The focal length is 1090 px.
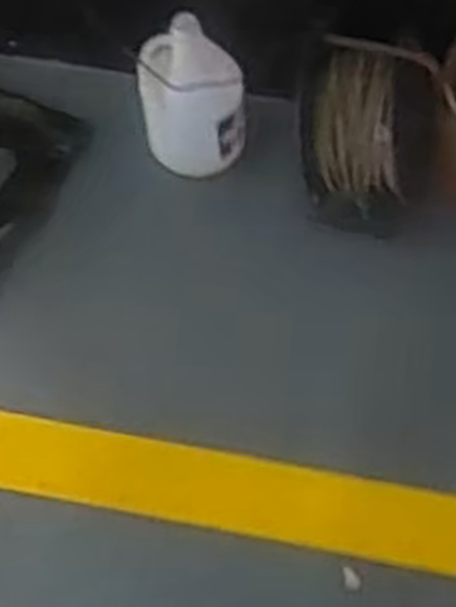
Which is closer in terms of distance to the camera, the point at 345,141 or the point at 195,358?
the point at 345,141

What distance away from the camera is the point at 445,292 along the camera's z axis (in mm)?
1527

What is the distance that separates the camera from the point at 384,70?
1409 millimetres

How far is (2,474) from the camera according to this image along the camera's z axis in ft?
4.811

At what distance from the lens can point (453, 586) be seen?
4.273ft

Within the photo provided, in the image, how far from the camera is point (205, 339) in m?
1.630

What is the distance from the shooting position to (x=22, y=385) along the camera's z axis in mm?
1668

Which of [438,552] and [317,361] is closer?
[438,552]

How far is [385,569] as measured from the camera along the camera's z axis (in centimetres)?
133.4

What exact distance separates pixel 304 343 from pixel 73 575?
0.470m

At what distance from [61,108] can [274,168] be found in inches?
15.01

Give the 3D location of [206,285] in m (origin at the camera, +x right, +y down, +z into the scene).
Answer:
(-0.031, -0.028, 1.623)

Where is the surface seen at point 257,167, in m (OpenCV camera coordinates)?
(0.044, -0.197, 1.572)

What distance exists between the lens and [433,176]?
1.464 m

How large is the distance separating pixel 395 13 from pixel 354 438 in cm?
61.8

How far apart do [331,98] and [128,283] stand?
42.5cm

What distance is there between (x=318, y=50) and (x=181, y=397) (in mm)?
558

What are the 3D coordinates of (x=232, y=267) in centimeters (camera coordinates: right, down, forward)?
(0.7, -5.3, 161.2)

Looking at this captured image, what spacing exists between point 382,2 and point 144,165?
0.448 meters

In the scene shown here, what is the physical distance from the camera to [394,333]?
61.67 inches
